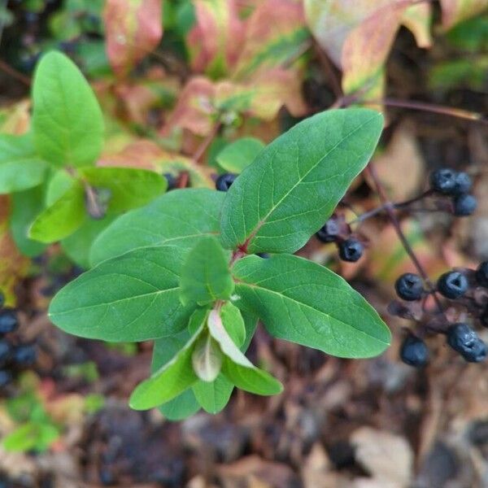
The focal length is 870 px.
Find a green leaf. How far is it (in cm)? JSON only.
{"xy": [298, 181], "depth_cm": 27.2}
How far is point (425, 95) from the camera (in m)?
0.48
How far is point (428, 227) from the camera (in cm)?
49.1
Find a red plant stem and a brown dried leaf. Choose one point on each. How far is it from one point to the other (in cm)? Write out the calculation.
Red plant stem: at (400, 232), depth ~ 33.6 cm
Brown dried leaf: at (401, 165), depth ~ 49.0 cm
Difference in the image plane ~ 4.8 cm
Depth difference = 49.0 - 33.6 = 15.4 cm
Total distance = sqrt(difference in the image plane**2 + depth difference**2) = sqrt(4.8**2 + 15.4**2) = 16.1 cm
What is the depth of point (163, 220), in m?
0.29
